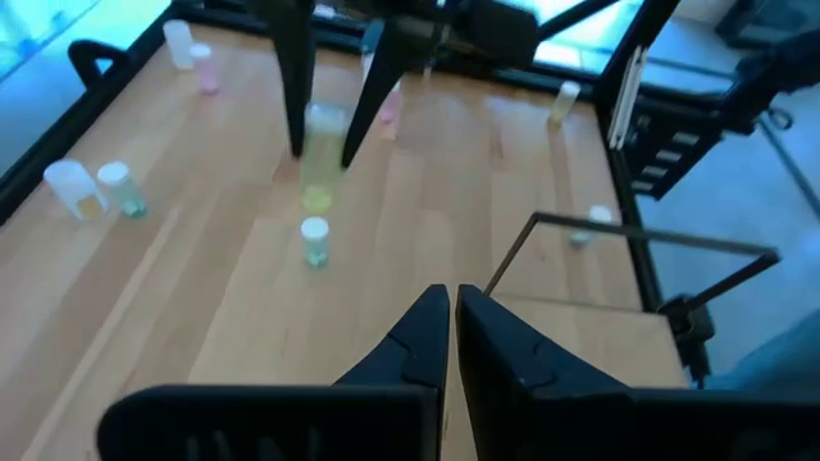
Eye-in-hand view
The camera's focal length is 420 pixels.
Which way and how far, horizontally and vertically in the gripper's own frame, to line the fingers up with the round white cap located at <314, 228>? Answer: It's 110 mm left and 81 mm down.
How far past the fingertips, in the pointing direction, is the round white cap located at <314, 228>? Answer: Roughly 295 mm.
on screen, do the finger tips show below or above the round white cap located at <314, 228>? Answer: In the photo, the finger tips are below the round white cap located at <314, 228>.
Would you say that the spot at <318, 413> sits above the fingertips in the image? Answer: No.
